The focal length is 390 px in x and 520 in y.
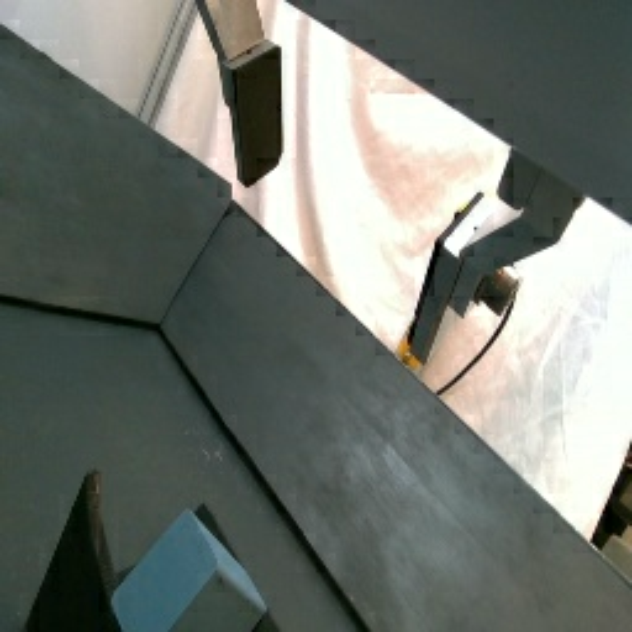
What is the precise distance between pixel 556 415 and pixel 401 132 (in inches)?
16.29

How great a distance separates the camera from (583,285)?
1.474ft

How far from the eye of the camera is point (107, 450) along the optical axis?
313mm

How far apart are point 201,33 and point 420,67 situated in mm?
948

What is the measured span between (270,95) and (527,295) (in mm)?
478

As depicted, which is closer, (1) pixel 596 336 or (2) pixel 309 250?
(1) pixel 596 336

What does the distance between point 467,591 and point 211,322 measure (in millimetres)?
367

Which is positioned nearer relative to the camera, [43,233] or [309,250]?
[43,233]

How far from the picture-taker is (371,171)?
671 mm

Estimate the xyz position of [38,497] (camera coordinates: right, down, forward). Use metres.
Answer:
(-0.176, 0.087, 0.248)

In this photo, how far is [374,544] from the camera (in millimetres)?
367

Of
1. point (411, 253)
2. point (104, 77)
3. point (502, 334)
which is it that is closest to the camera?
point (502, 334)

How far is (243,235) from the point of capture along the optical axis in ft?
1.974

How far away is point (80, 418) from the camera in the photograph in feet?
1.046

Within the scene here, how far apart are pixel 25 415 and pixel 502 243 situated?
0.333 metres

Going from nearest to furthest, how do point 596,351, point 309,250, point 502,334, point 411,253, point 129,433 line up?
1. point 129,433
2. point 596,351
3. point 502,334
4. point 411,253
5. point 309,250

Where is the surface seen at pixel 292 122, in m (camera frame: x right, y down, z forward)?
(-0.031, -0.285, 0.746)

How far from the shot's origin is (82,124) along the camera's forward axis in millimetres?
438

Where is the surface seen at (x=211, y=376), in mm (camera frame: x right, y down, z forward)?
(-118, 52, 466)

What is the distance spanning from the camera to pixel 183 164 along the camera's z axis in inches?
22.35

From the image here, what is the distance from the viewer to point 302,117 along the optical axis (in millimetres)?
739

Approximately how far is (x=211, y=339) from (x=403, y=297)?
30.0 centimetres

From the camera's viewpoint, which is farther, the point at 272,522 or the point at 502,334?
the point at 502,334
